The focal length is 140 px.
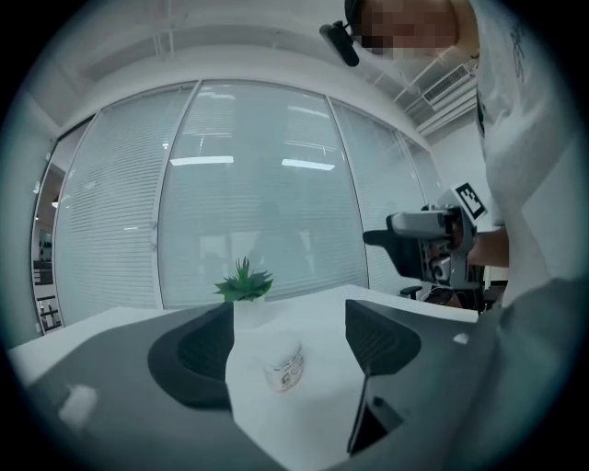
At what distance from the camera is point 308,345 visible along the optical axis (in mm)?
268

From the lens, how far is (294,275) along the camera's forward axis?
0.649 meters

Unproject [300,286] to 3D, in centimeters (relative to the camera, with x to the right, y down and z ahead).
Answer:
(3.1, 24.8, 65.0)

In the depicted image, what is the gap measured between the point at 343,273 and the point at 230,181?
2.484 feet

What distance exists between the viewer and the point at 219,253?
0.565 meters

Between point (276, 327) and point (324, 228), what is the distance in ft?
1.705

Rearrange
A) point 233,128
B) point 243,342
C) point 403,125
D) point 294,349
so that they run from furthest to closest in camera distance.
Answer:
point 403,125, point 233,128, point 243,342, point 294,349

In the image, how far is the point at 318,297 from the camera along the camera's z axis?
0.573 meters

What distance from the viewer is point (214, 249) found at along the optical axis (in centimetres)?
56.1

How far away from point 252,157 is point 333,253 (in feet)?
2.191

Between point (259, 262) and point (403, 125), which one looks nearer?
point (259, 262)

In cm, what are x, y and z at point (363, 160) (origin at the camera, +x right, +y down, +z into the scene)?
(51.6, -56.4, 90.6)

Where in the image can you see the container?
(286, 367)

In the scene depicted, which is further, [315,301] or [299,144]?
[299,144]

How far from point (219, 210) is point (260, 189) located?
0.219 meters

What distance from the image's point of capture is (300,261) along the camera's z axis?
26.22 inches

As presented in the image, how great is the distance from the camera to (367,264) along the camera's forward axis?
777mm

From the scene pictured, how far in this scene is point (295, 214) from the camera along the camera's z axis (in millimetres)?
689
